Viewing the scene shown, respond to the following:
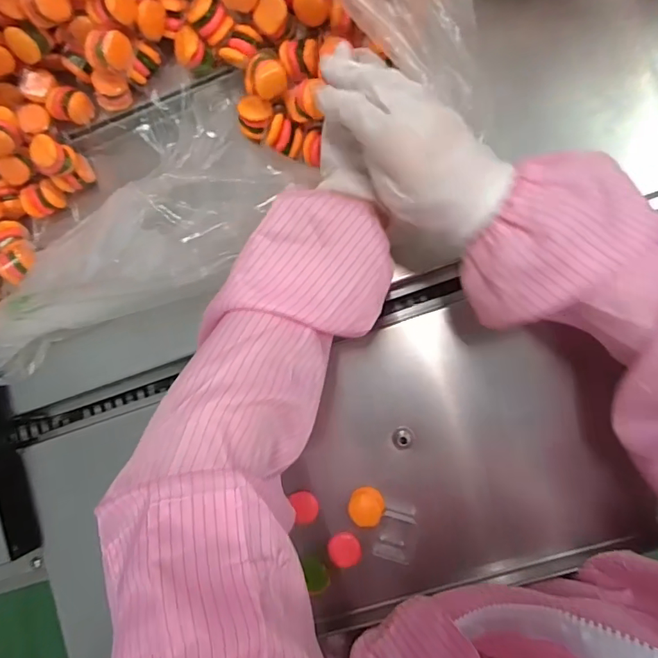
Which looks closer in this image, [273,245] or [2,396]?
[273,245]

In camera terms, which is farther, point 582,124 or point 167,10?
point 582,124

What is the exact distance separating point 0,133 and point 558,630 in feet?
1.747

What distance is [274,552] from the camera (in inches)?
9.79

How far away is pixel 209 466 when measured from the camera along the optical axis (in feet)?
0.842

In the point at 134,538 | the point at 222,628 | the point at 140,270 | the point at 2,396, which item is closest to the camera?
the point at 222,628

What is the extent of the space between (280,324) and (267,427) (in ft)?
0.208

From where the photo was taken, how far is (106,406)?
503 mm

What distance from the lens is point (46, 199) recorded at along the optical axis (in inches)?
17.95

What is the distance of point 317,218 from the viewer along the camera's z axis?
0.307 meters

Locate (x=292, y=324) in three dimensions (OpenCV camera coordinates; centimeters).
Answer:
(-2.3, -0.3, 30.0)

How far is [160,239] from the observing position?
0.379 meters

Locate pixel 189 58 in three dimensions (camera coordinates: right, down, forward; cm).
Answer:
(-12.0, -23.3, 41.3)

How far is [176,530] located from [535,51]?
99.2 cm

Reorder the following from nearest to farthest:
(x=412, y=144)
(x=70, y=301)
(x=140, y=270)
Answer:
(x=412, y=144) < (x=140, y=270) < (x=70, y=301)

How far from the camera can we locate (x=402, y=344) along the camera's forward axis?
43.2cm

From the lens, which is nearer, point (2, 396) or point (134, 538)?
point (134, 538)

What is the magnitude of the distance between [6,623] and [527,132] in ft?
5.871

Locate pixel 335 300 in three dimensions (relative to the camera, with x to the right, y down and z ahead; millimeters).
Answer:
(4, -18, 306)

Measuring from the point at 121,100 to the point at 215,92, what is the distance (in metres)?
0.091

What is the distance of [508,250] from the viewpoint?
10.51 inches

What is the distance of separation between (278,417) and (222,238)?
0.173 m

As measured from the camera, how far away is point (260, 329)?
29.2 centimetres
